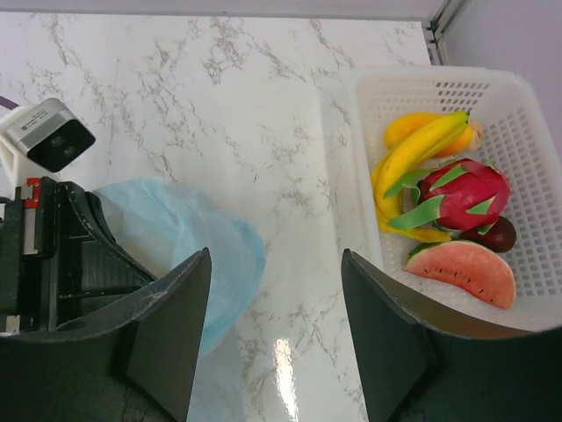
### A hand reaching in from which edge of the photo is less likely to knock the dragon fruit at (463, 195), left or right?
left

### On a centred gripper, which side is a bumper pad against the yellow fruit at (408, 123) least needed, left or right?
left

